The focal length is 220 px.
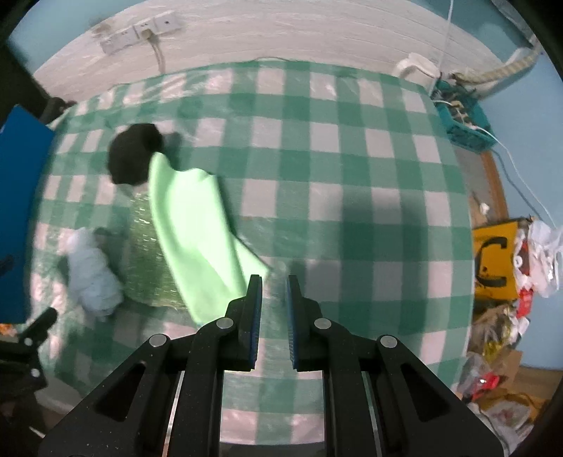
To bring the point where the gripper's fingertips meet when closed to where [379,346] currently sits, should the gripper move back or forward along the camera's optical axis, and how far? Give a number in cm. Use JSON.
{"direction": "back", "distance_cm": 6.7}

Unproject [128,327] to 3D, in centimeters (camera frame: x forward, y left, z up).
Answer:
(16.3, 14.2, -9.8)

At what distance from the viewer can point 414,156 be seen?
20.3 centimetres

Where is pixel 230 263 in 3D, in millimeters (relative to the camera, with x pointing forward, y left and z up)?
(176, 35, -29)

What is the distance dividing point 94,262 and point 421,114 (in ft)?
1.337

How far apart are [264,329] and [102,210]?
8.60 inches

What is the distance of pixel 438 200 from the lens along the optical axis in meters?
0.194

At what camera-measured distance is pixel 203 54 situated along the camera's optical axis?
1.933 feet

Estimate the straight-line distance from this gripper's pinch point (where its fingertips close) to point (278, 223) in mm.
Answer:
77

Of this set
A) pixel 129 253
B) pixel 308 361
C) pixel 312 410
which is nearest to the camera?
pixel 308 361

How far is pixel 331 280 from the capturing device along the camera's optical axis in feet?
0.596

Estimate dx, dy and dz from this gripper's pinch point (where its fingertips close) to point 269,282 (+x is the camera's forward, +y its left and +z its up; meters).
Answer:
(0.053, 0.004, -0.010)

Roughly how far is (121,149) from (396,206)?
0.929 feet

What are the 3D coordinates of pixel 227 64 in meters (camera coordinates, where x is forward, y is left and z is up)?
(0.210, 0.056, 0.204)

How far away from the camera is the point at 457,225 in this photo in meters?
0.188

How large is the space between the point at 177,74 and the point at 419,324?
1.335ft

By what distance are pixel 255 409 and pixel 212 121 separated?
303 mm

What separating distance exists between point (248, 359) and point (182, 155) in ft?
0.687

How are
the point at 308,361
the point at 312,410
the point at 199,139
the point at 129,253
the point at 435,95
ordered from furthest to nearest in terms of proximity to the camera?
the point at 435,95 > the point at 199,139 > the point at 129,253 > the point at 312,410 > the point at 308,361

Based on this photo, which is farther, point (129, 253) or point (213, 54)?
point (213, 54)

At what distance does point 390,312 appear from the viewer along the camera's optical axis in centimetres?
17.2

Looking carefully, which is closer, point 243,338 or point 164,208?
point 243,338

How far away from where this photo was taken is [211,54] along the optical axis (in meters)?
0.595

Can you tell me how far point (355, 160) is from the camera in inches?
8.04

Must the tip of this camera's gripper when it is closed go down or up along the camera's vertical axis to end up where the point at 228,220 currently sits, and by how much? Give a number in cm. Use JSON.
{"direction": "up", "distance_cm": 4.3}

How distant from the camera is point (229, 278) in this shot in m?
0.173
